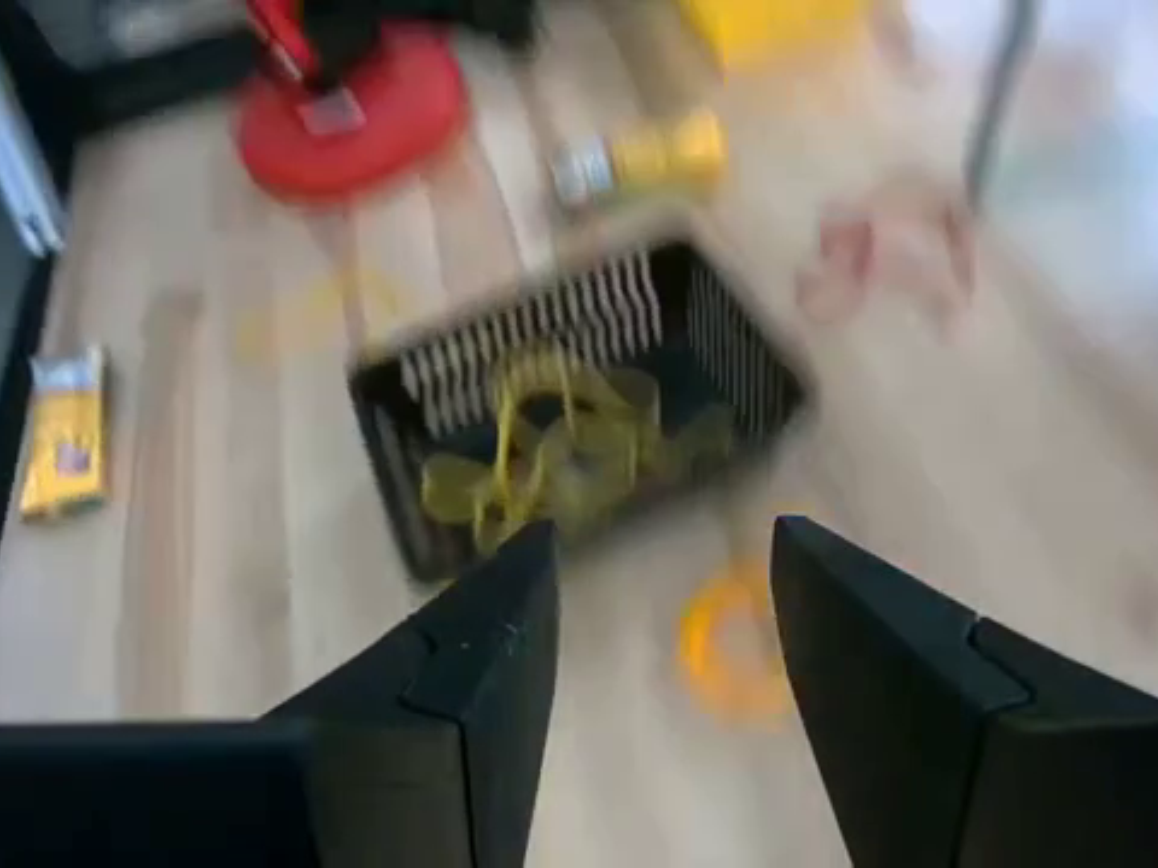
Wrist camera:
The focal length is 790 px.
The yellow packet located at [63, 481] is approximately 3.2 cm in width.
